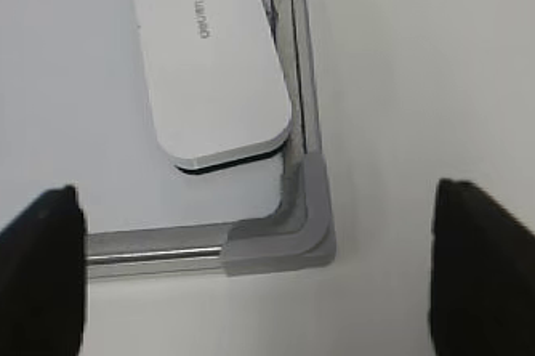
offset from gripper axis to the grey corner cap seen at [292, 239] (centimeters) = right 1.9, down 12.5
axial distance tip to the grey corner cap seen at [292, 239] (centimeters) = 17.0
